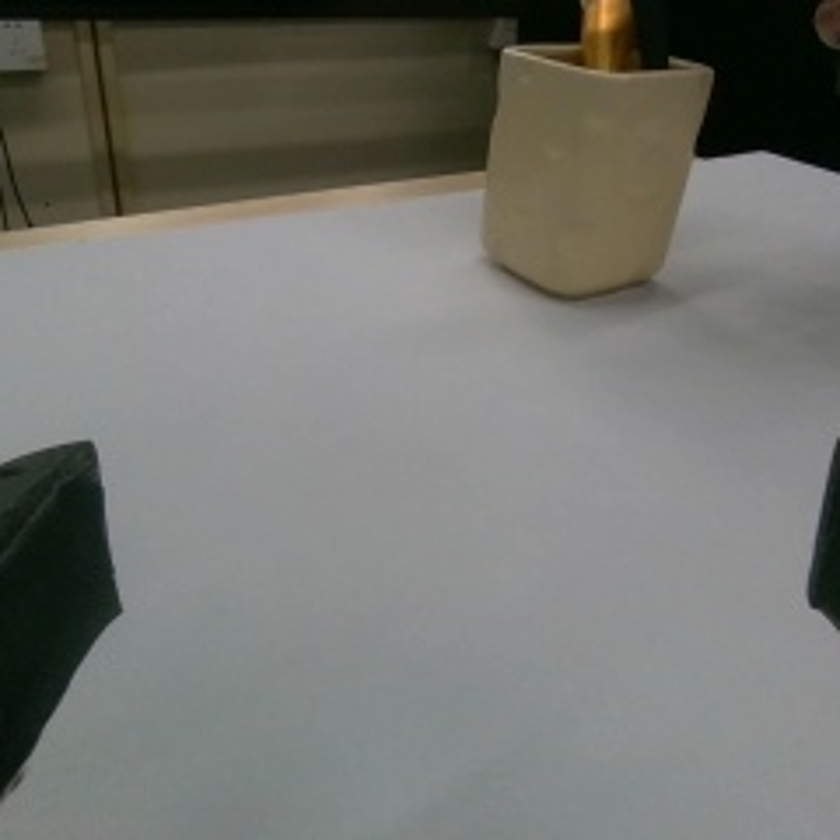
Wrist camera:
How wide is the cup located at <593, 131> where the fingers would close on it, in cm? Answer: ~10 cm
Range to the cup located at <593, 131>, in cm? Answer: ~34 cm
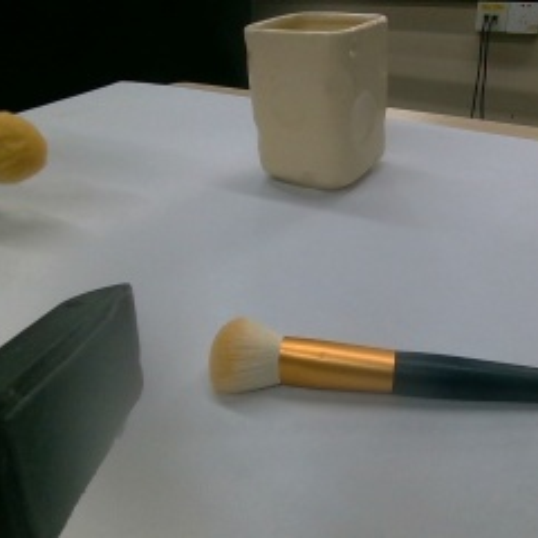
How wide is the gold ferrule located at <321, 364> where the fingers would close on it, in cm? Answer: ~2 cm
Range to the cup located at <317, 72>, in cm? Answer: ~31 cm
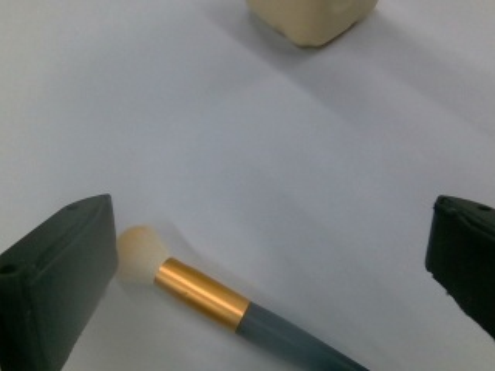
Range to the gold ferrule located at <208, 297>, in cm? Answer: ~16 cm
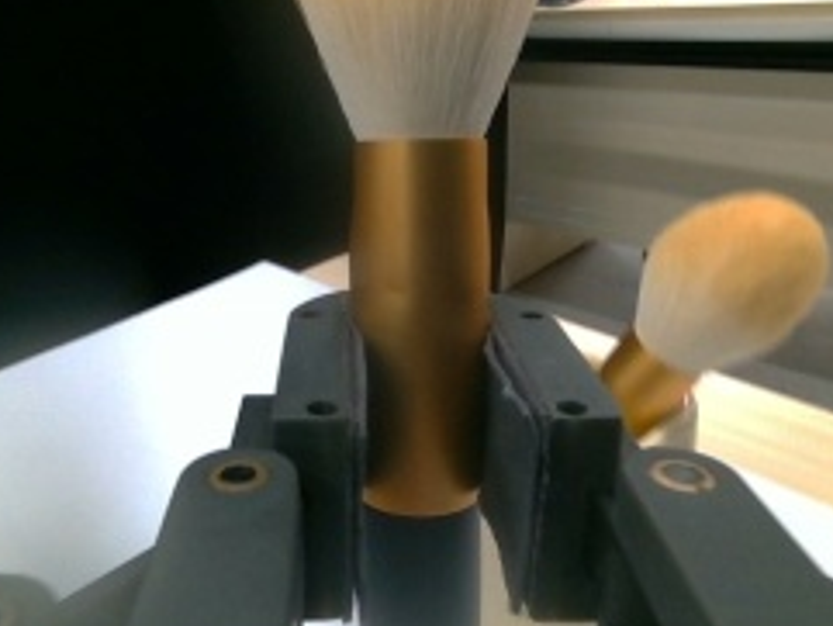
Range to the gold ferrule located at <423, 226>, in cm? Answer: ~8 cm
